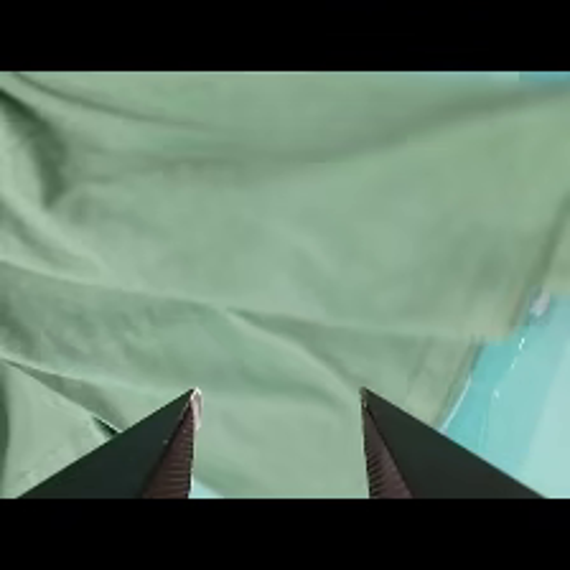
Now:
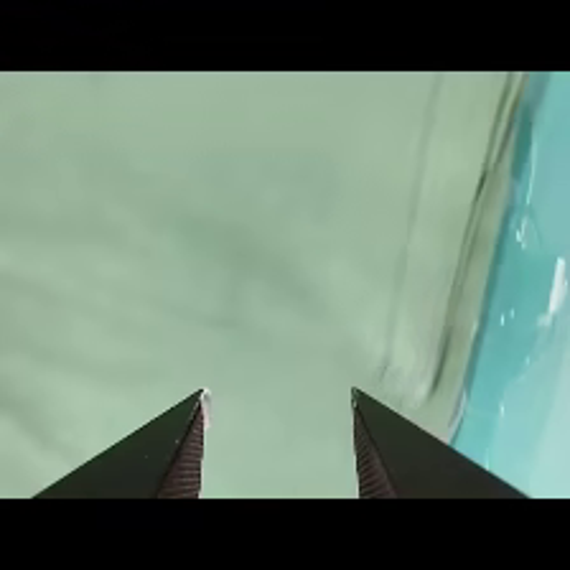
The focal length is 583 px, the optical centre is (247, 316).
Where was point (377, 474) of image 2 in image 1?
on the gripper
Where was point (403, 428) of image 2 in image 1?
on the gripper
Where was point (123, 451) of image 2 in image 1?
on the gripper
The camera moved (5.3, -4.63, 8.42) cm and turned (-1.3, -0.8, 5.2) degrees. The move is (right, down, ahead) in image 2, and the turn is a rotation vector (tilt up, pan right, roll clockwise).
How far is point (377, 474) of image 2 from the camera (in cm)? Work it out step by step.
Same point in image 1: it moves with the camera, so can't triangulate
Depth ≈ 13.6 cm
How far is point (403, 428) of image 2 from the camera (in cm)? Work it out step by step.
Same point in image 1: it moves with the camera, so can't triangulate
Depth ≈ 13.5 cm
